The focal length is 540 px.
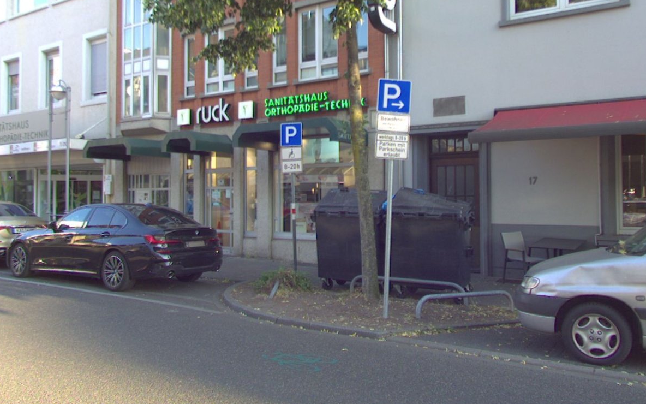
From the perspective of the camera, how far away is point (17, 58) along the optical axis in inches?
743

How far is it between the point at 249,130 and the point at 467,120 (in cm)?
443

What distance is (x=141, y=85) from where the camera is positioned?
48.1ft

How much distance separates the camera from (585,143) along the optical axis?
9332mm

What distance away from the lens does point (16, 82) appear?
19.7 metres

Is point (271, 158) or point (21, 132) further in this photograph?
point (21, 132)

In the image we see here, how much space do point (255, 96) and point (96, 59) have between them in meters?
6.84

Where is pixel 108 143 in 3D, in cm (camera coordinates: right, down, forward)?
(-555, -148, 1390)

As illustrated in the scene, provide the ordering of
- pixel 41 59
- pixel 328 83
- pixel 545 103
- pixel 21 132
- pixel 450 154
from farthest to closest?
pixel 41 59
pixel 21 132
pixel 328 83
pixel 450 154
pixel 545 103

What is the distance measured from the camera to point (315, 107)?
11862 mm

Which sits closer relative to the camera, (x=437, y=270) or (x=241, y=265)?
(x=437, y=270)

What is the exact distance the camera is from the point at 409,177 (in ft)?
36.1

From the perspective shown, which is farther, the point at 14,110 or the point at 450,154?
the point at 14,110

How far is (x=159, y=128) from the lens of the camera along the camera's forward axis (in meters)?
14.5

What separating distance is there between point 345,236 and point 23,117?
12.6 m

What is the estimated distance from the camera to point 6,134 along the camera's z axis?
665 inches

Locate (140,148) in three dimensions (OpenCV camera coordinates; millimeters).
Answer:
(-4654, -1323, 13750)

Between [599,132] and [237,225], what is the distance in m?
8.38

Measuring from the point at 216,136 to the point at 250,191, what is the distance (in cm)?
159

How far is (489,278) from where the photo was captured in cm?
1017

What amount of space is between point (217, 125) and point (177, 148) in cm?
127

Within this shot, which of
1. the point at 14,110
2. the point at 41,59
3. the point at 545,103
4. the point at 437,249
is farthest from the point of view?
the point at 14,110

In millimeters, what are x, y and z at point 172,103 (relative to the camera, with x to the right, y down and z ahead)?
(-4072, -2585, 14504)
